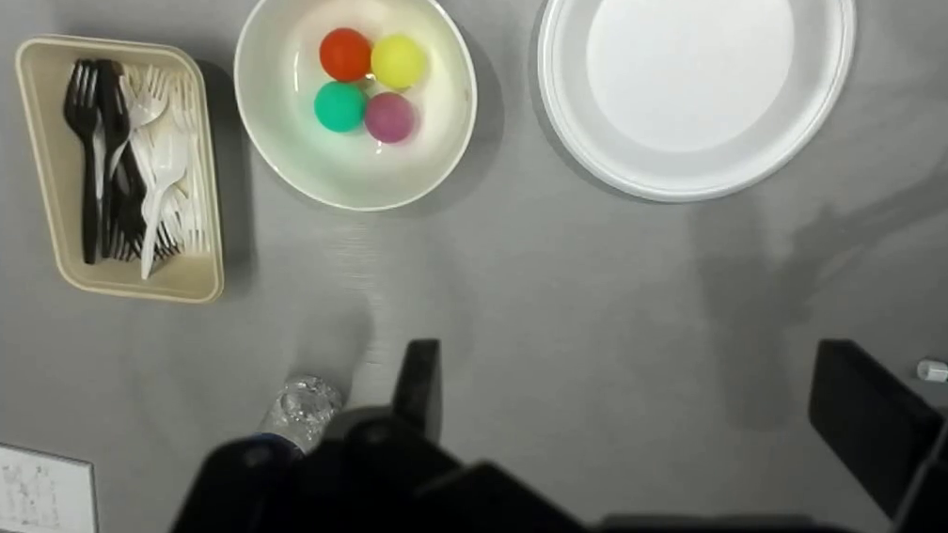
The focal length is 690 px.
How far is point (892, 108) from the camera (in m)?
0.533
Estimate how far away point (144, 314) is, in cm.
68.2
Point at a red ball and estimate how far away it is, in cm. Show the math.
Location: (346, 54)
Edge pixels: (345, 27), (345, 81)
Apparent size = 81 - 27 = 54 px
Real size ≈ 3.9 cm
Depth = focal length × real size / apparent size = 690 × 3.9 / 54 = 49.8 cm
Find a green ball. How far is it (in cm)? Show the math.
Location: (340, 107)
Edge pixels: (314, 102), (364, 112)
Apparent size = √((364 - 314)² + (112 - 102)²) = 51 px
Real size ≈ 3.8 cm
Depth = focal length × real size / apparent size = 690 × 3.8 / 51 = 51.4 cm
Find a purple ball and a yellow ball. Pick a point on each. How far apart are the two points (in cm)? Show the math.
Purple ball: at (390, 117), depth ≈ 53.0 cm
Yellow ball: at (398, 62), depth ≈ 51.2 cm
Difference in the image plane ≈ 3.7 cm
Depth difference = 53.0 - 51.2 = 1.8 cm
Distance = √(difference in the image plane² + depth difference²) = √(3.7² + 1.8²) = 4.1 cm
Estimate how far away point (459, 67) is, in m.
0.513
